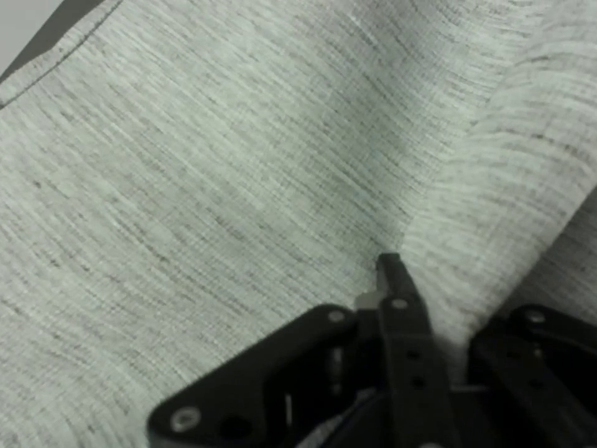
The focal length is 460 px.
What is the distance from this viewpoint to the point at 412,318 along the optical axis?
0.379 ft

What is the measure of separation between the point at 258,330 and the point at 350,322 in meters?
0.070

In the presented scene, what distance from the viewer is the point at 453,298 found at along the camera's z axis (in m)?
0.121

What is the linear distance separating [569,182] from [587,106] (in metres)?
0.021

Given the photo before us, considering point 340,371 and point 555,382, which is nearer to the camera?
point 555,382

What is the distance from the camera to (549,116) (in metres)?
0.123

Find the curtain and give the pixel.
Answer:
[196,186]

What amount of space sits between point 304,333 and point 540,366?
0.052 meters

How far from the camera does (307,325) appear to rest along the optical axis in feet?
0.381

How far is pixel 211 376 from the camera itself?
0.325ft

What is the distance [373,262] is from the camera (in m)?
0.176

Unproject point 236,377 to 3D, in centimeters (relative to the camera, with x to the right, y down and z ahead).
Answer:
(-1.3, 3.3, 9.8)

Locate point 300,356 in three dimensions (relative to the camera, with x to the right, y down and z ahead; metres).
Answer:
(0.000, 0.030, 0.105)

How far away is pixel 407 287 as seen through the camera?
0.134 metres

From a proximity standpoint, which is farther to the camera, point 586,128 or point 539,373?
point 586,128

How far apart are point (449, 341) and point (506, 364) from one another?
2.0 cm

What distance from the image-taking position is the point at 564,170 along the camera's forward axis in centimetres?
11.8
